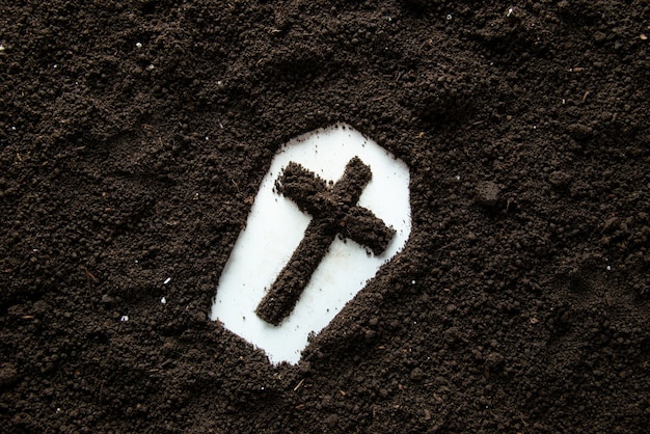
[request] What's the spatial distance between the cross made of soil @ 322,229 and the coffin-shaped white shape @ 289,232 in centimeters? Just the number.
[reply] 2.4
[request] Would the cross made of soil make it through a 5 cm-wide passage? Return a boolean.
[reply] false
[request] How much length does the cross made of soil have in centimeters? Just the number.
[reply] 12.6
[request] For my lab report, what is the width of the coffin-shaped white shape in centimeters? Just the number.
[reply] 9.3
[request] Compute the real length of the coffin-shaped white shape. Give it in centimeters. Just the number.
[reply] 16.1
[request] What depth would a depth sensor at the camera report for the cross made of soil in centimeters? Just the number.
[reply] 52.8
